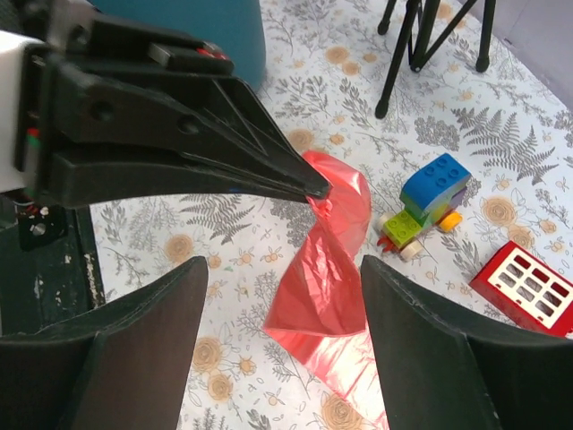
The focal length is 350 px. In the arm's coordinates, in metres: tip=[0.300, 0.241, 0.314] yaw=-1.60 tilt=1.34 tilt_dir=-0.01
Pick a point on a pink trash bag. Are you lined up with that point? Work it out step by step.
Pink trash bag: pixel (317, 313)
Going straight down, the gripper lands at: (295, 297)
Error right in the image ≈ 0.012 m
Error up in the image ≈ -0.012 m
Image right, in the arm's axes = (cos(yaw), sin(yaw)) = (cos(-1.60), sin(-1.60)) = (-0.029, -1.000)
Image up, in the arm's axes = (-sin(yaw), cos(yaw)) = (1.000, -0.029)
Move = error right × image right + error up × image up = 0.012 × (-0.029, -1.000) + (-0.012) × (1.000, -0.029) = (-0.012, -0.012) m
Target = tip + move = (0.300, 0.241) + (-0.012, -0.012) = (0.288, 0.229) m
Length of the move = √((-0.012)² + (-0.012)²) = 0.017 m
Lined up (within 0.02 m)? 0.017 < 0.02, so yes
